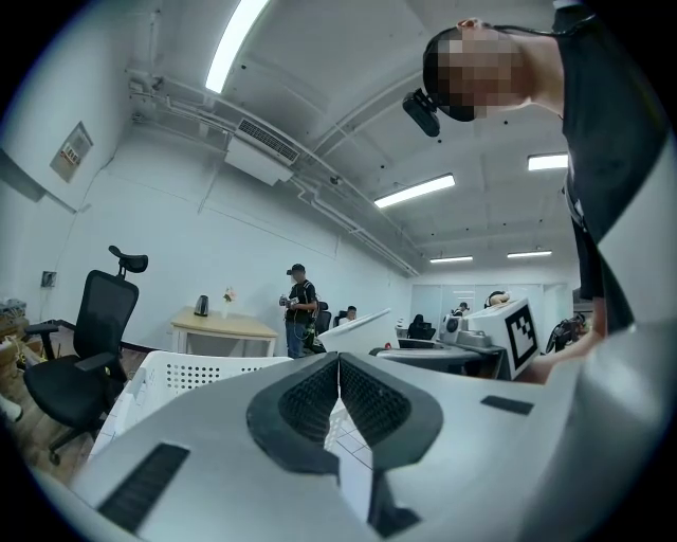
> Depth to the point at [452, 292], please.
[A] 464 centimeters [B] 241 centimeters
A
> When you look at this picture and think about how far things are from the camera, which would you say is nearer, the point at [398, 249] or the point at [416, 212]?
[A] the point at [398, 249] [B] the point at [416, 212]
B
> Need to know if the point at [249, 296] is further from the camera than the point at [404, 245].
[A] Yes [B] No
B
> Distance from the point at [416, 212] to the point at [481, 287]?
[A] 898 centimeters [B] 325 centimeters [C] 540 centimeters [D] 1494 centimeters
B
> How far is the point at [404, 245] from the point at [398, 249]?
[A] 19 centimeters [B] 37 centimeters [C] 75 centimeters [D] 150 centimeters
B
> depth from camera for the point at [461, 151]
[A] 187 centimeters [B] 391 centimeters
A
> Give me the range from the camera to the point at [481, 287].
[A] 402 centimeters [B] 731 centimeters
A
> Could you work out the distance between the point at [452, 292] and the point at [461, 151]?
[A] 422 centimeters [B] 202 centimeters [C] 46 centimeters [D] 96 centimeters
A
